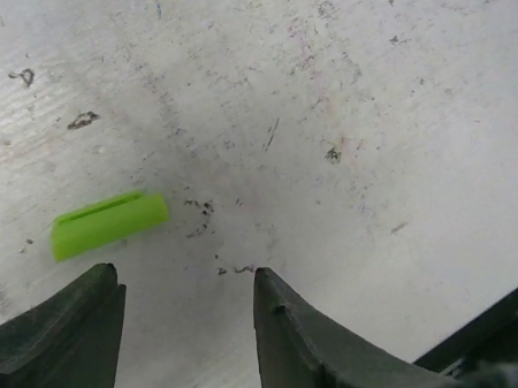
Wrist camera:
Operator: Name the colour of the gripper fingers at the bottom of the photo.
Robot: The gripper fingers are black.
Operator: How much do the fingers need to go left or right to get in line with the small bright green cap at x=112, y=222? No need to be exact.
Robot: 3 centimeters left
Operator: How much distance separates the camera from the small bright green cap at x=112, y=222? No need to be exact.
Robot: 18 centimeters
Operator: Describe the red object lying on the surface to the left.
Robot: The object lying on the left is bright green, not red, and looks like a short piece with a groove along it.
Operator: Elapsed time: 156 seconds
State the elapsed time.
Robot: The elapsed time is 156 seconds.
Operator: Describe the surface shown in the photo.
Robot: It is a pale, greyish-white surface with dark scuffs and marks.
